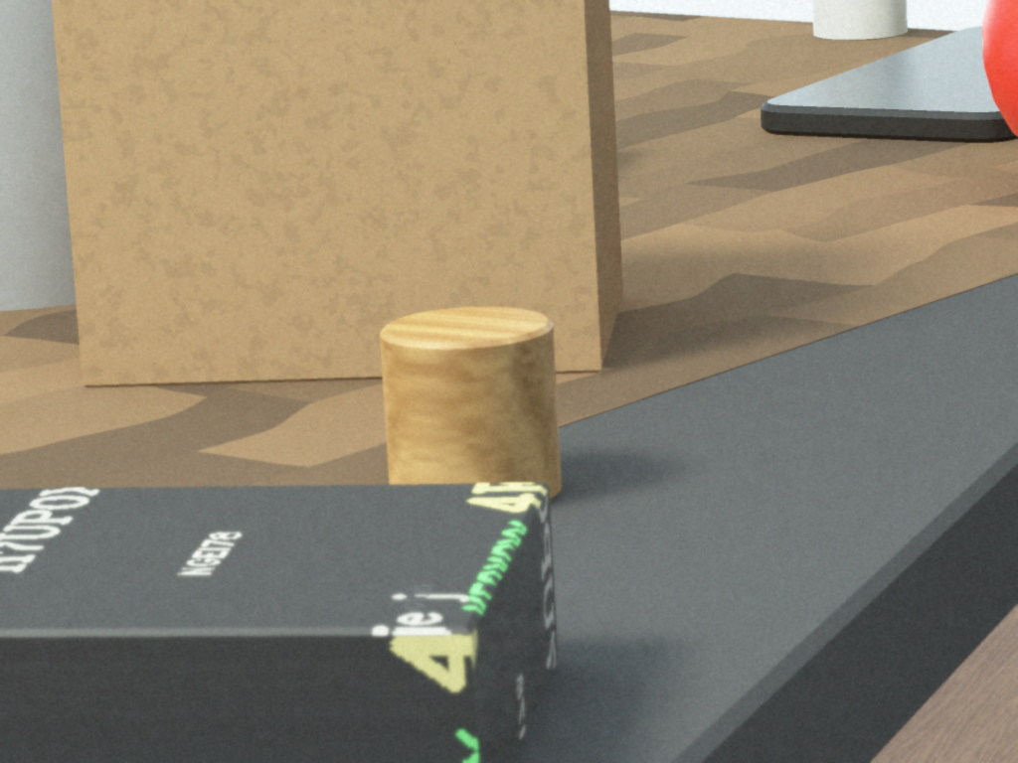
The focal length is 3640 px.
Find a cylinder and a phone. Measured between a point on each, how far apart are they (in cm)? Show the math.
Cylinder: at (471, 397), depth ≈ 61.9 cm
Phone: at (900, 98), depth ≈ 98.8 cm
Gap in the image plane ≈ 13.8 cm
Depth gap = 98.8 − 61.9 = 36.9 cm
Distance = √(gap in the image plane² + depth gap²) = √(13.8² + 36.9²) = 39.4 cm
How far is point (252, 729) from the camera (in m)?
0.474
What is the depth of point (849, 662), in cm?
56.3
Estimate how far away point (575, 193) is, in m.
0.716
